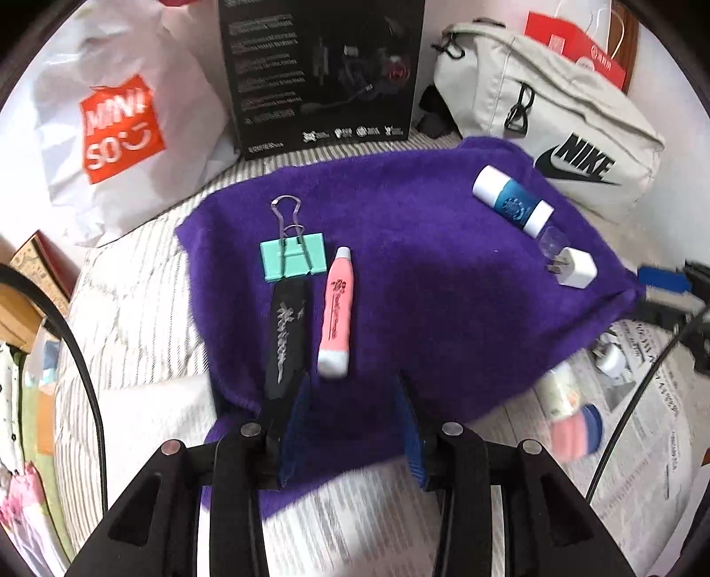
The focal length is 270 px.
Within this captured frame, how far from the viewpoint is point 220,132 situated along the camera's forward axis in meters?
0.228

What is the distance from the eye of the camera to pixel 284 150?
0.278 m

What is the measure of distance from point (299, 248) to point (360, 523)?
16.9cm

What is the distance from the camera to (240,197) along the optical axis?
0.621 ft

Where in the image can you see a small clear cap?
(554,242)

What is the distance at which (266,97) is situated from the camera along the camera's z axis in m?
0.214

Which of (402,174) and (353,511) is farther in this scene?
(402,174)

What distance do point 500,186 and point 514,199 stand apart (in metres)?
0.017

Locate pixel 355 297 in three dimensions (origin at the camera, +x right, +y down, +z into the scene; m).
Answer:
(0.003, -0.007, 0.174)

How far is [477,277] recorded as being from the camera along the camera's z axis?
0.183 meters

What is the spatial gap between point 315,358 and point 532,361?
14.0cm

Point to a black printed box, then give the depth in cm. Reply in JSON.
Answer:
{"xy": [323, 75], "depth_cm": 20.6}

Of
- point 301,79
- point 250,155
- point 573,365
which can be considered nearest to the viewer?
point 573,365

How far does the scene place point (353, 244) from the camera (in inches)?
7.74

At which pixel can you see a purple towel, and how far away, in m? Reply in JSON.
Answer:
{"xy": [399, 266], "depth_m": 0.186}

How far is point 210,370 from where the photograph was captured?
117 millimetres

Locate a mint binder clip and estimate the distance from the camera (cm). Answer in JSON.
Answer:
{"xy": [292, 260], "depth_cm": 17.5}

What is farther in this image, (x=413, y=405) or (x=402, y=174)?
(x=402, y=174)

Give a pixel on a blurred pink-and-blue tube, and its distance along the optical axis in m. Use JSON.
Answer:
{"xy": [572, 421], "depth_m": 0.114}

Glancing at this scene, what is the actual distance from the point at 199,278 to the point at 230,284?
0.82 inches

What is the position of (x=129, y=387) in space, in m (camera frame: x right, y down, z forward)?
(-0.155, 0.056, 0.139)

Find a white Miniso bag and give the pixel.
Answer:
[111,132]

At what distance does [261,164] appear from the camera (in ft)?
0.892
